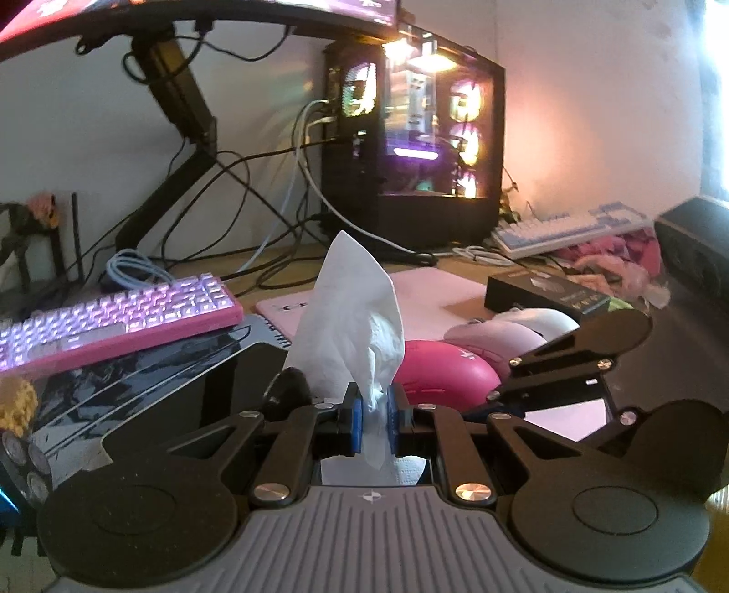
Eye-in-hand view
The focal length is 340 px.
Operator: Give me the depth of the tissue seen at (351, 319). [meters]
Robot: 0.150 m.
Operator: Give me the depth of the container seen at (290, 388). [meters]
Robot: 0.156 m.
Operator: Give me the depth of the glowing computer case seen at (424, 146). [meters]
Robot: 0.600 m.
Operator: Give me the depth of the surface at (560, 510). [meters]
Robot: 0.047 m.
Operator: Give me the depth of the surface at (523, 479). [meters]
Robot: 0.065 m.
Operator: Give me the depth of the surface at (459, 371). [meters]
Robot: 0.213 m.
